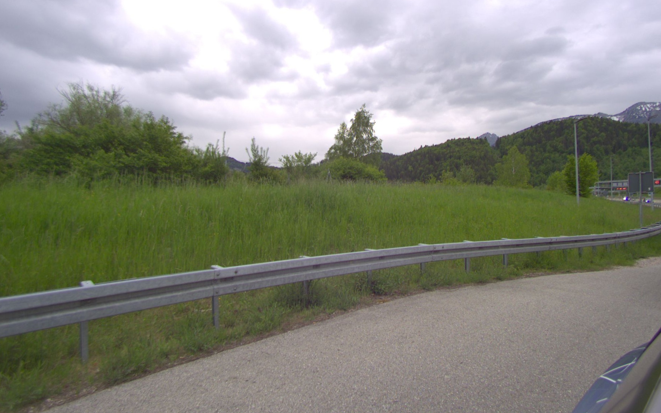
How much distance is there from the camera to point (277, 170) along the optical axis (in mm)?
17129

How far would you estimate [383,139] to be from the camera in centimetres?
4526

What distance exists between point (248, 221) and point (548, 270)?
271 inches

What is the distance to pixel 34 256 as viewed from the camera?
4791 mm

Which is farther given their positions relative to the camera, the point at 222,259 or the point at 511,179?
the point at 511,179

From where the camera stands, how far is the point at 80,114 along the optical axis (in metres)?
12.0

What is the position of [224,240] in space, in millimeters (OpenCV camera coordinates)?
(-2163, 662, 7221)

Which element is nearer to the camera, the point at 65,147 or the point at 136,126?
the point at 65,147

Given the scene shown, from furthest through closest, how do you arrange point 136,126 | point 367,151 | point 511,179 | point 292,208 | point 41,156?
point 511,179
point 367,151
point 136,126
point 41,156
point 292,208

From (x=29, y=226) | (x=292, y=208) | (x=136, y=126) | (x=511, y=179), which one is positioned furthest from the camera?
(x=511, y=179)

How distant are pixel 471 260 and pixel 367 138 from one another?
38458mm

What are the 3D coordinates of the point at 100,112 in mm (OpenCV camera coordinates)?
(-8909, -3520, 13606)

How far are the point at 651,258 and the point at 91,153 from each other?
17.5m

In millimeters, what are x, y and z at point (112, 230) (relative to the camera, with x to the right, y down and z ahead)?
(-3840, 411, 6237)

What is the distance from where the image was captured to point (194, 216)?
725cm

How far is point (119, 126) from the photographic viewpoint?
1211cm

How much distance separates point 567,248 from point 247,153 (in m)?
12.6

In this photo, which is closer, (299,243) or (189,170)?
(299,243)

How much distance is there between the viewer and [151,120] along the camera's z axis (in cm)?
1203

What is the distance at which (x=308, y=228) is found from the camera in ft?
27.1

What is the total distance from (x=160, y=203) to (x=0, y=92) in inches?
378

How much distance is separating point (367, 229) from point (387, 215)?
1.24m

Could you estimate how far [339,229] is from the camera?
29.5 ft
